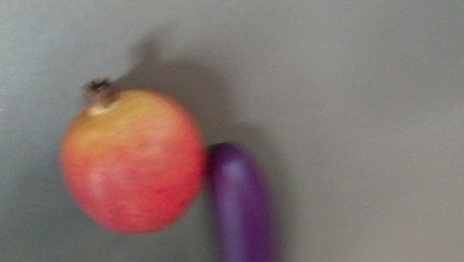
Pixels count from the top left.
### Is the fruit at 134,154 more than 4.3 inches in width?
Nope

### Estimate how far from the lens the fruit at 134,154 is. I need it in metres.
It's roughly 0.257 metres from the lens.

